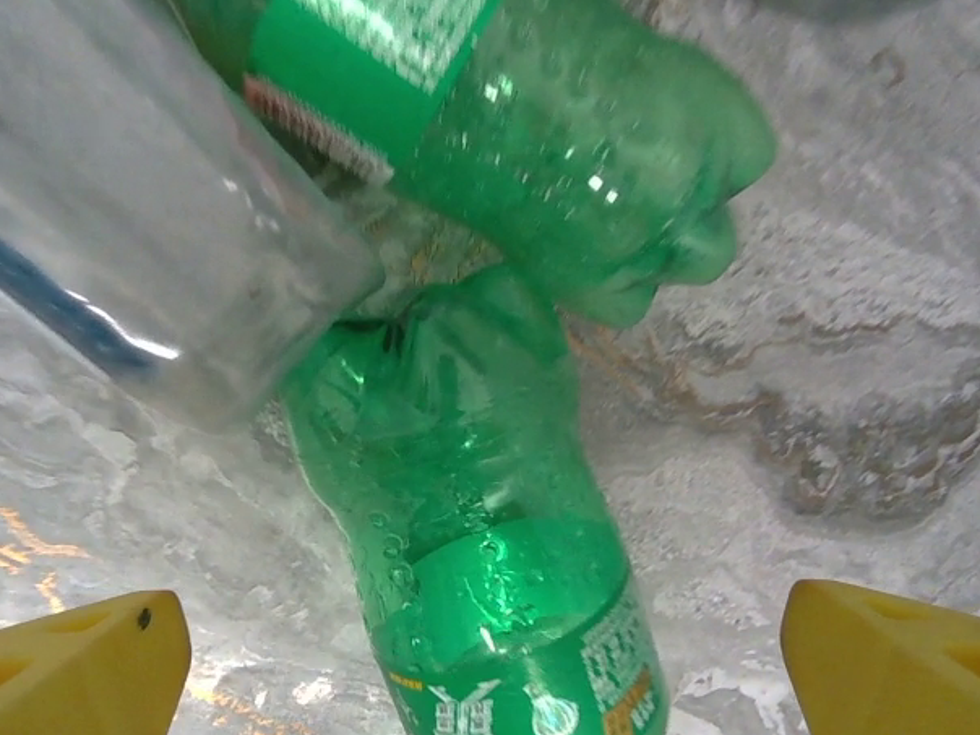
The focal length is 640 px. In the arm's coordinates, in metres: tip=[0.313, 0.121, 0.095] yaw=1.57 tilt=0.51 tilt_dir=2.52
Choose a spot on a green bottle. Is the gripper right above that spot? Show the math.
Green bottle: pixel (494, 588)
Spot straight below the gripper: (450, 574)
Offset right in the image ≈ 0.008 m
Offset up in the image ≈ -0.003 m
Image right, in the arm's axes = (cos(yaw), sin(yaw)) = (cos(1.57), sin(1.57)) = (0.001, 1.000)
Image up, in the arm's axes = (-sin(yaw), cos(yaw)) = (-1.000, 0.001)
Move = offset right × image right + offset up × image up = 0.008 × (0.001, 1.000) + (-0.003) × (-1.000, 0.001) = (0.003, 0.008) m
Target = tip + move = (0.313, 0.121) + (0.003, 0.008) = (0.316, 0.129) m
Length of the move = √(0.003² + 0.008²) = 0.009 m
Lined up (within 0.02 m)? 0.009 < 0.02, so yes
